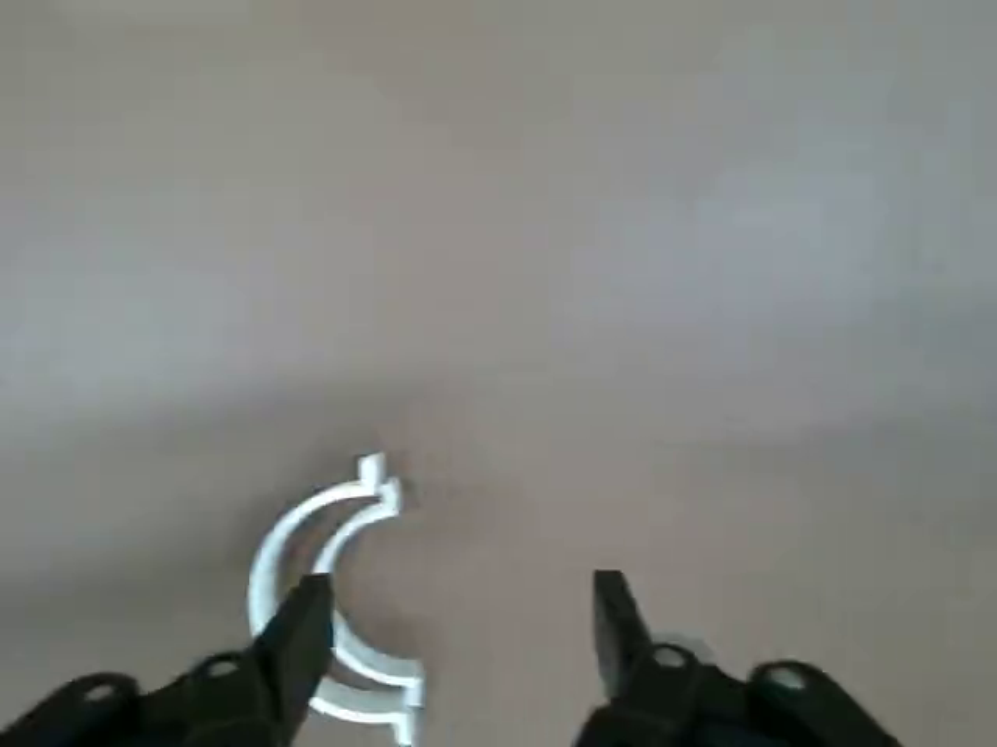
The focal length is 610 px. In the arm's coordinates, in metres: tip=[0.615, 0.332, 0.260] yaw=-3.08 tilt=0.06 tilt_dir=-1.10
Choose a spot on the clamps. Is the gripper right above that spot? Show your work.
Clamps: pixel (268, 573)
Where the gripper would land: (499, 434)
Offset right in the image ≈ -0.160 m
Offset up in the image ≈ -0.096 m
Image right, in the arm's axes = (cos(yaw), sin(yaw)) = (cos(-3.08), sin(-3.08)) = (-0.998, -0.062)
Image up, in the arm's axes = (-sin(yaw), cos(yaw)) = (0.062, -0.998)
Move = offset right * image right + offset up * image up = -0.160 * (-0.998, -0.062) + (-0.096) * (0.062, -0.998) = (0.154, 0.106) m
Target = tip + move = (0.615, 0.332) + (0.154, 0.106) = (0.769, 0.438) m
Length of the move = sqrt(0.154^2 + 0.106^2) = 0.187 m
Lined up (within 0.02 m)? 0.187 >= 0.02, so no
